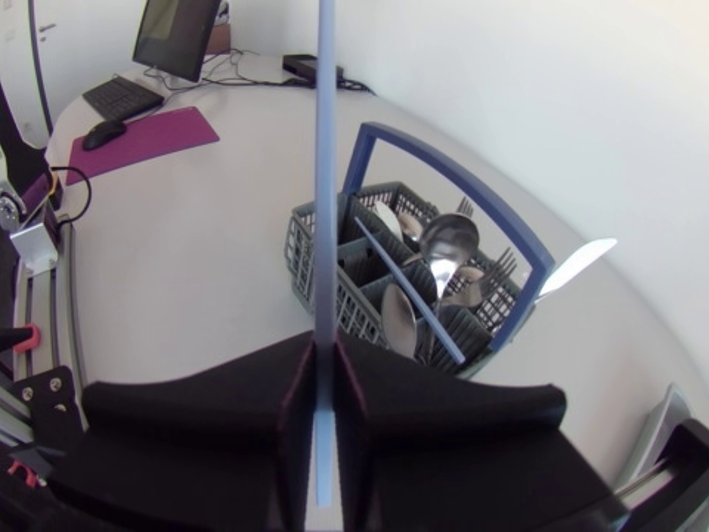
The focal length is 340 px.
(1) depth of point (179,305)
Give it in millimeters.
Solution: 360 mm
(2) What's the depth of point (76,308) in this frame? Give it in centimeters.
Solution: 31.0 cm
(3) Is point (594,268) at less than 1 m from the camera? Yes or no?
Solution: yes
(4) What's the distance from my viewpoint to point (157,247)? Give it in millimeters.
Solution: 413 mm
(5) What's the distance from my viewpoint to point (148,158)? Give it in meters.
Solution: 0.560 m
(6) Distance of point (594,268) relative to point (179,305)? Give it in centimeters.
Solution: 72.8 cm
